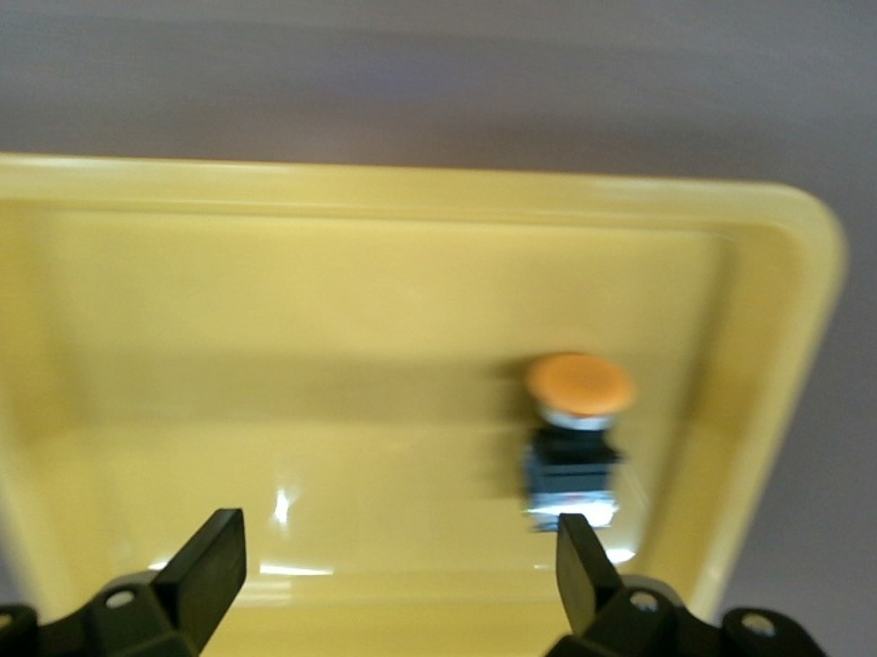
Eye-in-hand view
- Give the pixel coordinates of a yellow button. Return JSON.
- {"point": [576, 431]}
